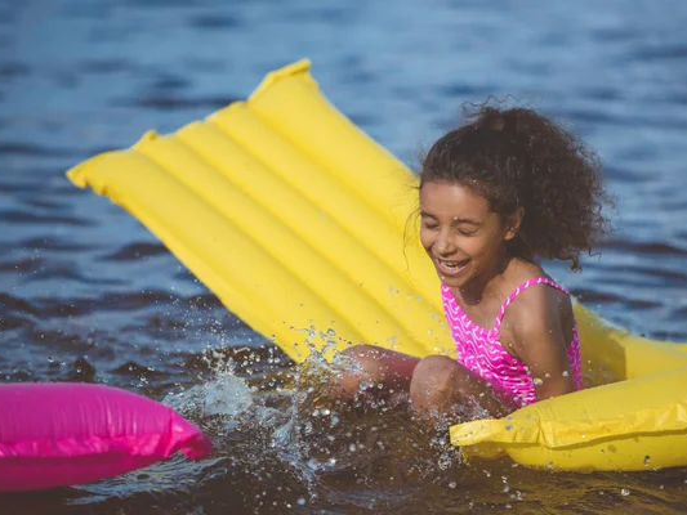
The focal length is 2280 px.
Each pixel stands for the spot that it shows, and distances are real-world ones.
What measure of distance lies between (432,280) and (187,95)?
7567 millimetres

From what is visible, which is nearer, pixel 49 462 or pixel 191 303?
pixel 49 462

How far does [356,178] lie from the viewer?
810 cm

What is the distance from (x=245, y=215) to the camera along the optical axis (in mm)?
7911

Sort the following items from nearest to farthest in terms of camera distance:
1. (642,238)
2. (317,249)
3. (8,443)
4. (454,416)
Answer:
(8,443) → (454,416) → (317,249) → (642,238)

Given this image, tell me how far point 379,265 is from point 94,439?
269 centimetres

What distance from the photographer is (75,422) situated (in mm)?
5045

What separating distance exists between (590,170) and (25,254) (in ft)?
13.2

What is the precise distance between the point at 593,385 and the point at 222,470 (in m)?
1.41

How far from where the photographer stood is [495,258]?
5.99 meters

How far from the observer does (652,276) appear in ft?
31.3

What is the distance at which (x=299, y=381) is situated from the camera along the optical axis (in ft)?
22.0

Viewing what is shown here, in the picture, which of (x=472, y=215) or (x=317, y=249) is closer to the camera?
(x=472, y=215)

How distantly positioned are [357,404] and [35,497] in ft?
4.05

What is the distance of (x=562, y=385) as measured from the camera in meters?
5.80

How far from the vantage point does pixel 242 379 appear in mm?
7083

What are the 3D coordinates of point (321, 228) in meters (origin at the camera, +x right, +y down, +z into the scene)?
(-0.08, -0.10, 7.82)

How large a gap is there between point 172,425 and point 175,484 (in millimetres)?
580

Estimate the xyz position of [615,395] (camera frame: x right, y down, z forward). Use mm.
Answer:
(672, 343, 5635)

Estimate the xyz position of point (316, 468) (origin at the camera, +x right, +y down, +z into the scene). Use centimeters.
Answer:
(-7, 55, 596)

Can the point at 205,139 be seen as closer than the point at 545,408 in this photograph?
No

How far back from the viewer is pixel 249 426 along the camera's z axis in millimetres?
6345

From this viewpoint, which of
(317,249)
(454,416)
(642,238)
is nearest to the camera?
(454,416)
